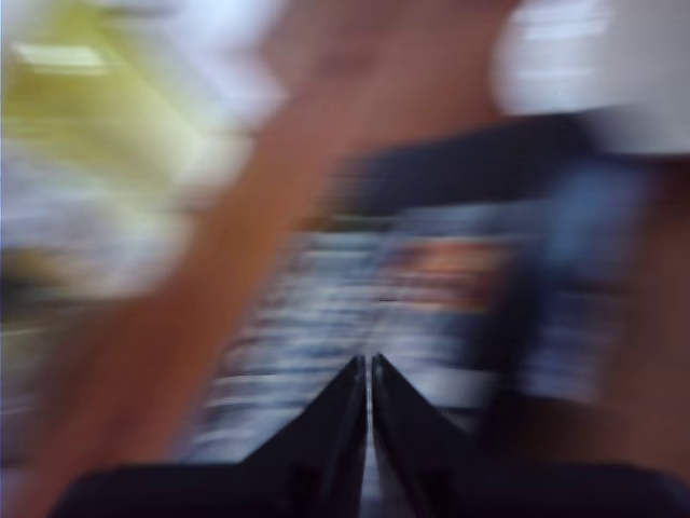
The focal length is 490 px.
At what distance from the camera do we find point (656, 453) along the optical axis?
0.219 metres

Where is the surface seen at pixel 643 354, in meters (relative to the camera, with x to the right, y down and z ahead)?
(0.142, 0.044, 0.239)

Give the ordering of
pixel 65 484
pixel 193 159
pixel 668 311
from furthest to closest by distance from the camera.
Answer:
1. pixel 193 159
2. pixel 65 484
3. pixel 668 311

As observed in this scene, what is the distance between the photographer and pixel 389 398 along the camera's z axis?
10.3cm

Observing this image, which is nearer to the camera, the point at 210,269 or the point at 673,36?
the point at 673,36

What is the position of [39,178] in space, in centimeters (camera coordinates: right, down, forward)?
(-25.0, -6.9, 39.2)

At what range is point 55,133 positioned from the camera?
1.313ft

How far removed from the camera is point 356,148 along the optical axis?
1.332 feet

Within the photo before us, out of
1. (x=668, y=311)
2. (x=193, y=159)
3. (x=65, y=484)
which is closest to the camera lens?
(x=668, y=311)

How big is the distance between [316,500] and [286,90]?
18.92 inches

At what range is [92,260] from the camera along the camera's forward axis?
0.437 metres

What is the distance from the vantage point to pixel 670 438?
8.64 inches

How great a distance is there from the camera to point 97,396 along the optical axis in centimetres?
42.2

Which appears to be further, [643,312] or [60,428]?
[60,428]

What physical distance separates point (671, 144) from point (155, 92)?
41.3 centimetres

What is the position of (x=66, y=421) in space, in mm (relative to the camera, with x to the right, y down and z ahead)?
(-249, 136, 426)

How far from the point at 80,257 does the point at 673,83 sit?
459 millimetres

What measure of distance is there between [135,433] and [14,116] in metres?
0.261

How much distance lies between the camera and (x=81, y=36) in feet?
1.309

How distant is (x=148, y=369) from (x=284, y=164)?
211 mm

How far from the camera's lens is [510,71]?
35.4 centimetres

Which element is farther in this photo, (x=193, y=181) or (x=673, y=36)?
(x=193, y=181)

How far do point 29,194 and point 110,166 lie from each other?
7.7cm
